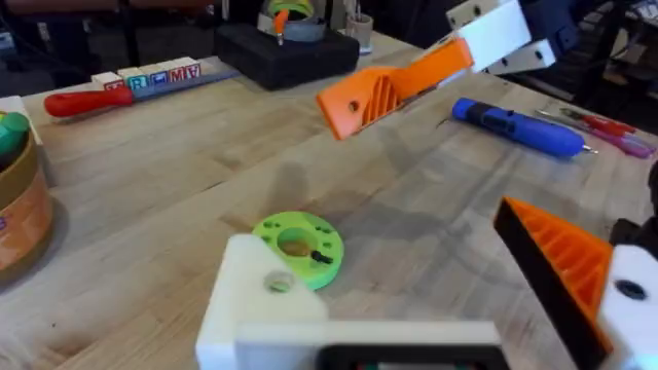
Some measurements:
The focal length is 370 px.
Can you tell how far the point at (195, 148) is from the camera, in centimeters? Estimated at 48.0 cm.
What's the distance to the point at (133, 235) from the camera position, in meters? Its depth is about 0.354 m.
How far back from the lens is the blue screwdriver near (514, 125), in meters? The blue screwdriver near (514, 125) sits about 0.604 m away.
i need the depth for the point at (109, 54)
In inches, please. The camera is 96.9 in from the point at (109, 54).
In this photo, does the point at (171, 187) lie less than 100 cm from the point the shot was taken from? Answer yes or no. yes
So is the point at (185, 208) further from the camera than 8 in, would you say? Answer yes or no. yes
